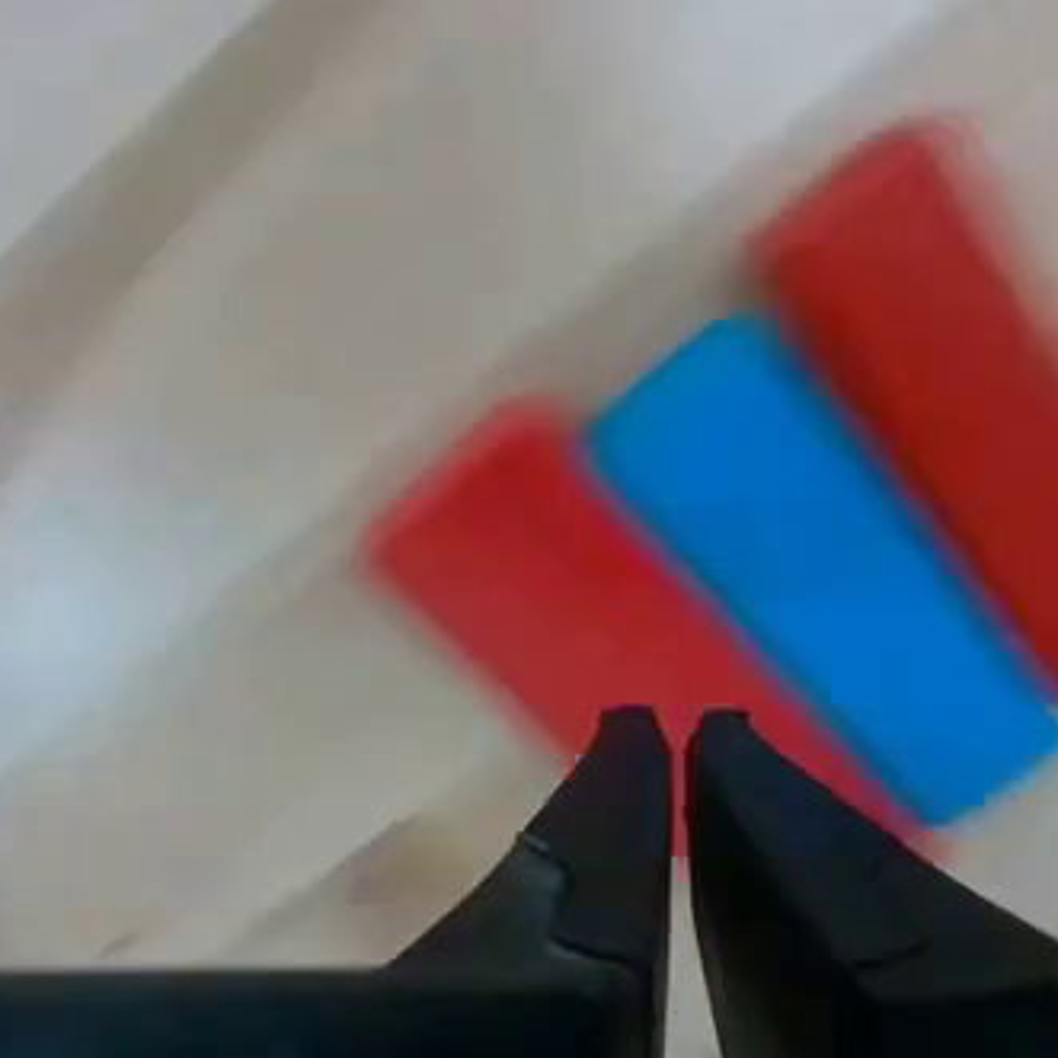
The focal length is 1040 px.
Filling the blank in 'the blue block at [736, 461] is to the ___ of the red block at [899, 302]', which word makes it false, right or left? Right.
Suppose the blue block at [736, 461] and the red block at [899, 302] swapped spots. In the image, which side of the blue block at [736, 461] would the red block at [899, 302] then be on: left or right? Left.
